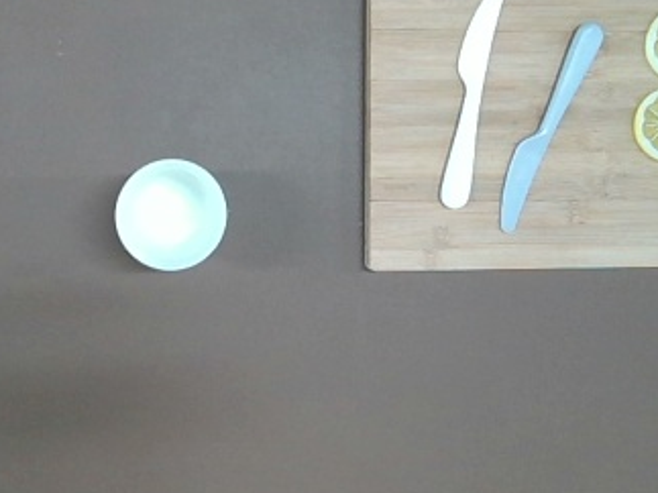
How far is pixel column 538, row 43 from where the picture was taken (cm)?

I'd say 63.9 cm.

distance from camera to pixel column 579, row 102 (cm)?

About 65.1 cm from the camera.

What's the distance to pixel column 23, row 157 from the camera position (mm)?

About 586 mm from the camera.

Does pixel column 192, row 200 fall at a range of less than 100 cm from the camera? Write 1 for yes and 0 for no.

1

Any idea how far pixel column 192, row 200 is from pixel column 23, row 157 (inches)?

Roughly 5.6 in in a straight line.

